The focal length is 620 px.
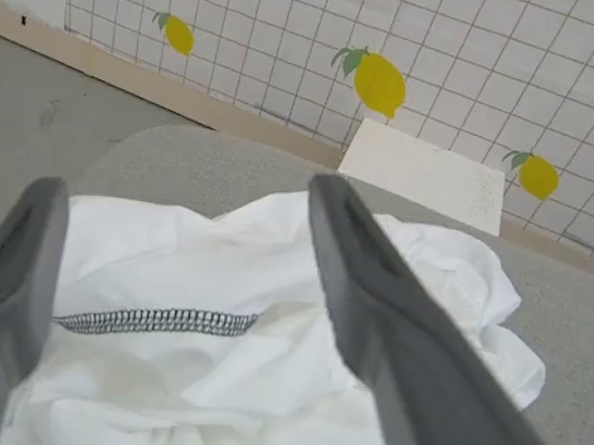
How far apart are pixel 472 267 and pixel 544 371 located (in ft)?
0.213

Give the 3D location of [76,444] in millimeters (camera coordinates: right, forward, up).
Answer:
(-75, 208, -77)

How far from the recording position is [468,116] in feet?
3.118

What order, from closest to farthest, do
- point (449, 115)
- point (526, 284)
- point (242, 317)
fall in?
1. point (242, 317)
2. point (526, 284)
3. point (449, 115)

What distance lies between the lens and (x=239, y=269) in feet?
0.771

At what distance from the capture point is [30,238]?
8.9cm

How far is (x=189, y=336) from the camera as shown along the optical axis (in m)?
0.224

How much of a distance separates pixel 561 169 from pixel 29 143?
0.809 meters

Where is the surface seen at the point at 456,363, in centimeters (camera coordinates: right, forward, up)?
(1.8, 7.8, -1.6)

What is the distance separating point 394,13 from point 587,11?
0.759 ft

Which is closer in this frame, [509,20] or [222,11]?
[509,20]

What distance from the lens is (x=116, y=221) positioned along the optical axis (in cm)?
23.8

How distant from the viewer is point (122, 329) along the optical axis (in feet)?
0.731

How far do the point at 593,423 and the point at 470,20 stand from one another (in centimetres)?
63.4

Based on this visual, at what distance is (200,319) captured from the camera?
22.3cm

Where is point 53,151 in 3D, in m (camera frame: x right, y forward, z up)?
(-0.399, 0.960, 0.116)

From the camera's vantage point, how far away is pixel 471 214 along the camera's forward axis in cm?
87.9

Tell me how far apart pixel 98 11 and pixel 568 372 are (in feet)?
3.041

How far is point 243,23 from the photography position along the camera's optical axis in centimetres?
96.0

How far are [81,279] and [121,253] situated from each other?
0.018 meters

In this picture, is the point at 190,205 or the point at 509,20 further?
the point at 509,20

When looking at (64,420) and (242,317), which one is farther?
(242,317)

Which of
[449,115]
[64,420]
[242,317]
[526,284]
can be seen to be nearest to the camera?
[64,420]
